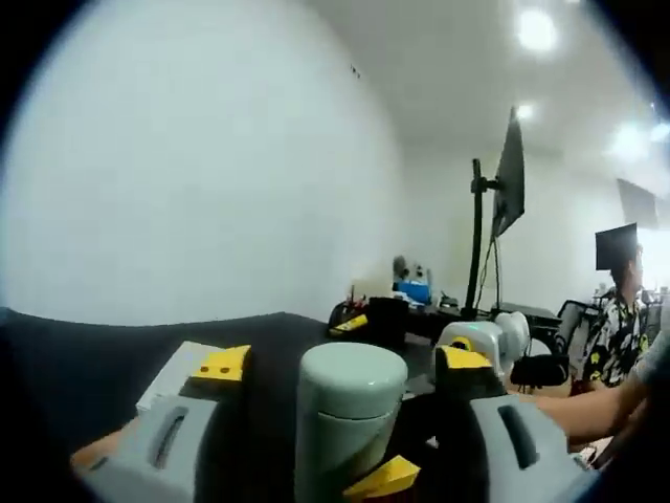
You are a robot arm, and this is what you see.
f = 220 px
Input: Which of the white box seen at <173, 372> and the stand seen at <476, 241> is at the greater distance from the camera?
Output: stand
Input: Which of the lid seen at <351, 377> and the spot at <319, 298> is at the greater distance from the camera?
Output: spot at <319, 298>
Input: Which of the spot at <516, 238> and the spot at <444, 190> is at the greater distance from the camera?
Output: spot at <444, 190>
Input: Which of the spot at <476, 189> and the spot at <461, 261> is at the greater distance from the camera?
Output: spot at <461, 261>
Input: Which of the spot at <437, 174> and the spot at <348, 292> is at the greater distance from the camera?
Output: spot at <437, 174>
Input: What distance is there between the white box seen at <173, 372> and the stand seen at <476, 241> (centimeters)? Just the number.
Output: 96
